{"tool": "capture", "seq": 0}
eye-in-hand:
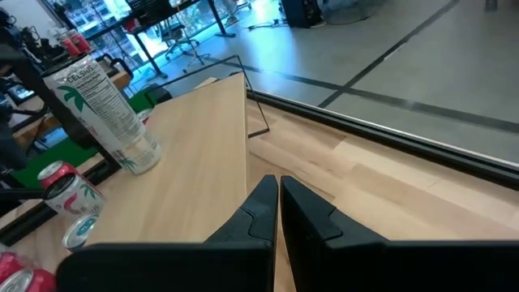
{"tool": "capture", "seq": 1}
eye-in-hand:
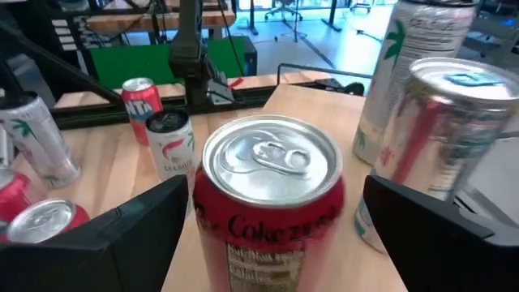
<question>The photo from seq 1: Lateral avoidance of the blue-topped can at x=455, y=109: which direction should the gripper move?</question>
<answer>Left</answer>
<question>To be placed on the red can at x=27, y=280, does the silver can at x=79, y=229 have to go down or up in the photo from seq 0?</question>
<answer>Down</answer>
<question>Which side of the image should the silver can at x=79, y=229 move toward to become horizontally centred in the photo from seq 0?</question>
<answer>Right</answer>
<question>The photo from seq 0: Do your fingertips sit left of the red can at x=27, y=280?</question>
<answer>No</answer>
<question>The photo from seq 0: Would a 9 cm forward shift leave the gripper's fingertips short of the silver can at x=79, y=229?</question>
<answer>Yes</answer>
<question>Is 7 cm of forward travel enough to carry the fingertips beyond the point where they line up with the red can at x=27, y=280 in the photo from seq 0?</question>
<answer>No</answer>
